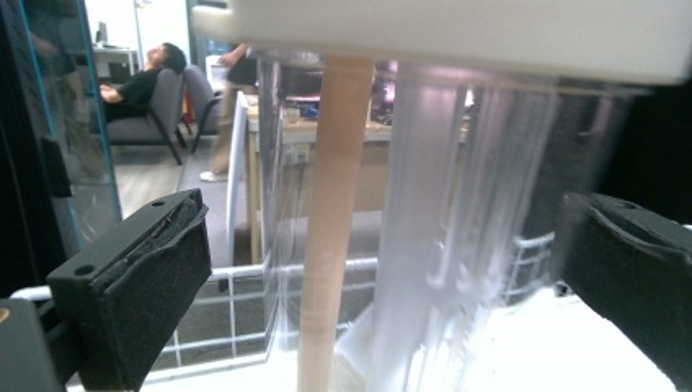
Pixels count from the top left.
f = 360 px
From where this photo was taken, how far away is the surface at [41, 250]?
Approx. 107 centimeters.
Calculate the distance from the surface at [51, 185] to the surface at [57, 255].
Approx. 22 centimeters.
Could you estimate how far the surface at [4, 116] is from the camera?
Approx. 93 centimeters.
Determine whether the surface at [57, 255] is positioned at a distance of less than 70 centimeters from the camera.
Nope.
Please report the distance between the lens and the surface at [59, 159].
Approx. 108 centimeters.
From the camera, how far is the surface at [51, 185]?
Approx. 106 centimeters.
